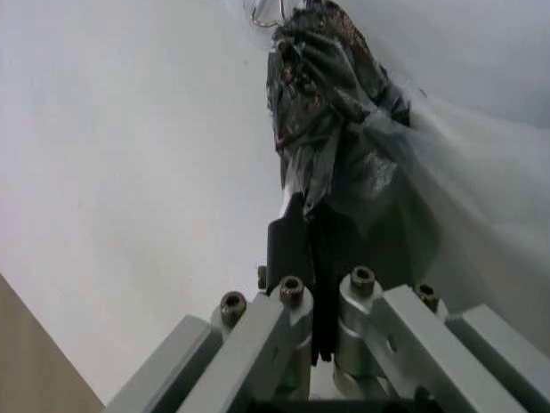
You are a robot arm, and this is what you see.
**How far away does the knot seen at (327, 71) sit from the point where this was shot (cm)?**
It's roughly 12.6 cm from the lens.

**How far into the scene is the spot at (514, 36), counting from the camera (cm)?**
That's 11.7 cm.

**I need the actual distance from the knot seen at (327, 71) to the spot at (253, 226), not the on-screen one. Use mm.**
About 122 mm.

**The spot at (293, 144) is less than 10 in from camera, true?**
Yep.

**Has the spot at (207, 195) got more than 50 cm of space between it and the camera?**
Nope.

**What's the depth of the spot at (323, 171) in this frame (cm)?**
Somewhere near 12.7 cm.

